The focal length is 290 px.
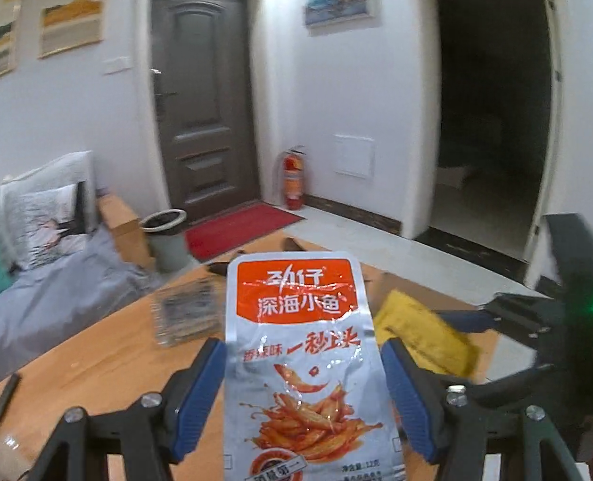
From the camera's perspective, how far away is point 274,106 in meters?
2.178

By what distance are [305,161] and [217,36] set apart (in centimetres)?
131.4

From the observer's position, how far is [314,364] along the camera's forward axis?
0.370 feet

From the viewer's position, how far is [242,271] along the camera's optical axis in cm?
14.8

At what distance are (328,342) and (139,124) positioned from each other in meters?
1.876

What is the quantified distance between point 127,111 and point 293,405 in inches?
74.33

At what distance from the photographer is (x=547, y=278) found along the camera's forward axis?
1.176m

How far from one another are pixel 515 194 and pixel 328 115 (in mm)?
2057

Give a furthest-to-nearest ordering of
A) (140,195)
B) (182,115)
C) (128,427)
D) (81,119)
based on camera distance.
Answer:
(182,115)
(140,195)
(81,119)
(128,427)

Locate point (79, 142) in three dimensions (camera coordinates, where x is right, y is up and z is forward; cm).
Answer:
(-124.9, 60.2, 125.6)

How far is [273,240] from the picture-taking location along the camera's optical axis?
2.877 feet

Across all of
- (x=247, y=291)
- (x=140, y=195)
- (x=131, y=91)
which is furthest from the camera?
(x=140, y=195)

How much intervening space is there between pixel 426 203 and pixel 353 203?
1.818ft

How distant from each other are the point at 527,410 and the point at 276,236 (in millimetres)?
855

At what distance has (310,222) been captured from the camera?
219.3 centimetres

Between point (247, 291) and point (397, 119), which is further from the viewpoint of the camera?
point (397, 119)

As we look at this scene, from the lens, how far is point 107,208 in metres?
1.174

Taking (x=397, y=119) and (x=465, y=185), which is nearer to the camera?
(x=397, y=119)

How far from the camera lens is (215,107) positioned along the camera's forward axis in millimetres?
2061

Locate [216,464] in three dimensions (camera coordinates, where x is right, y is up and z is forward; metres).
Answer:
(-0.113, -0.301, 0.295)

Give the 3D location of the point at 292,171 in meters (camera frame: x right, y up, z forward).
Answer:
(-0.029, 0.552, 2.249)

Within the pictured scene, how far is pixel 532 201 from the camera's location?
2.166 m

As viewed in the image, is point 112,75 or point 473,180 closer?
point 112,75
